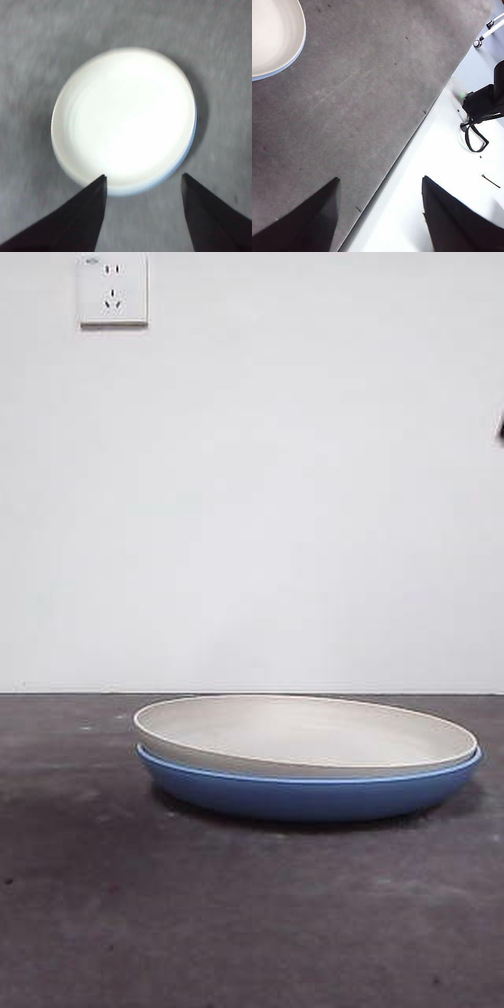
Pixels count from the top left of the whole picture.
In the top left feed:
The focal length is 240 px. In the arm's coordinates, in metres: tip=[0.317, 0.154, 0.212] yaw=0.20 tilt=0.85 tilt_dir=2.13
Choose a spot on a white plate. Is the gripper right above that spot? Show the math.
White plate: at (124, 118)
Going straight down, the gripper lands at: (198, 208)
Gap right in the image ≈ -0.093 m
Gap up in the image ≈ 0.123 m
Image right, in the arm's axes = (cos(yaw), sin(yaw)) = (cos(0.20), sin(0.20)) = (0.980, 0.199)
Image up, in the arm's axes = (-sin(yaw), cos(yaw)) = (-0.199, 0.980)
Move = gap right × image right + gap up × image up = -0.093 × (0.980, 0.199) + 0.123 × (-0.199, 0.980) = (-0.116, 0.102) m
Goal = tip + move = (0.317, 0.154) + (-0.116, 0.102) = (0.201, 0.256) m
Length of the move = √((-0.116)² + 0.102²) = 0.154 m
Lined up (within 0.02 m)? 0.154 ≥ 0.02, so no
